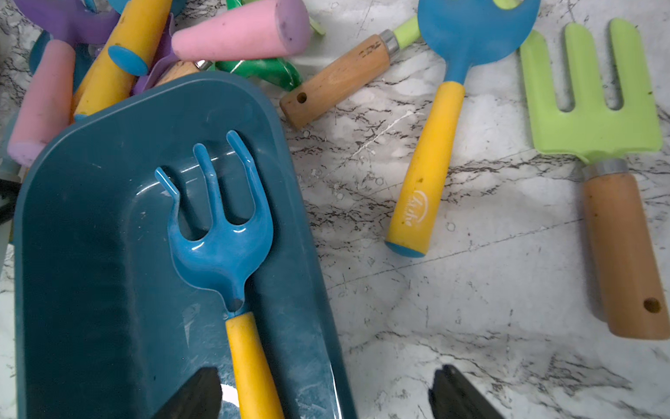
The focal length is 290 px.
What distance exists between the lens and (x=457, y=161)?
7.95 inches

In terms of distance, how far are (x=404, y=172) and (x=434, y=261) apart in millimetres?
59

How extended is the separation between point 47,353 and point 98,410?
0.152ft

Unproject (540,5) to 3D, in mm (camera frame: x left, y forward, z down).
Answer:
(-147, 218, -135)

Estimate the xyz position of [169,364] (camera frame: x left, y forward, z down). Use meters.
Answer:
(0.115, 0.196, 0.101)

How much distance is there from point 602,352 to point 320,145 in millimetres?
208

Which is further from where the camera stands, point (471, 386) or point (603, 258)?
point (603, 258)

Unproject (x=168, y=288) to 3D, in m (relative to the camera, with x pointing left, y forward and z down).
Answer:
(0.123, 0.208, 0.054)

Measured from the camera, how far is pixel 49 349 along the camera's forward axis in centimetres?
15.5

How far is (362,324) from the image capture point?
187 mm

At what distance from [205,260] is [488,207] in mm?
190

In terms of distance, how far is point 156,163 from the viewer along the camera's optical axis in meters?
0.213

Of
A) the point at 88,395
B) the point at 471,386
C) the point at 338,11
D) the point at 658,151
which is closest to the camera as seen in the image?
the point at 471,386

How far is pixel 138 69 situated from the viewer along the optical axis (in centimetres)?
20.8

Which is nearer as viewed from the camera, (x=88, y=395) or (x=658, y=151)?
(x=88, y=395)

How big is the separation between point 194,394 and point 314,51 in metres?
0.230

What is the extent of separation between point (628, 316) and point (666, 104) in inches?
5.26

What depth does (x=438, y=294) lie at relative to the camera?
0.185 meters

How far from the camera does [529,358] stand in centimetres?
17.1

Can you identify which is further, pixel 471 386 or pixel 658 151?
pixel 658 151

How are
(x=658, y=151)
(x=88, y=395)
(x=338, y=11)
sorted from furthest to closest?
(x=338, y=11) → (x=658, y=151) → (x=88, y=395)

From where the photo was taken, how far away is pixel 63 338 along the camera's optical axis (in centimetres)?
16.3

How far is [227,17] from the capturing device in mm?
168
